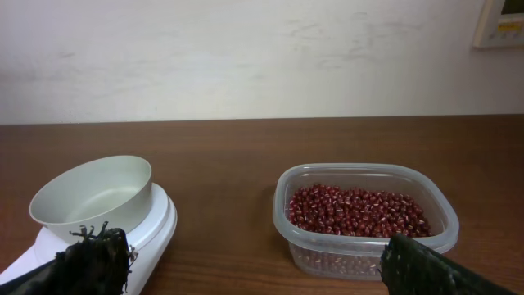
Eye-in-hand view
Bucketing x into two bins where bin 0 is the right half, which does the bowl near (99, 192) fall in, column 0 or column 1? column 1
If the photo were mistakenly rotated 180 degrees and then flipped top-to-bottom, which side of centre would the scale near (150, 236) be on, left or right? right
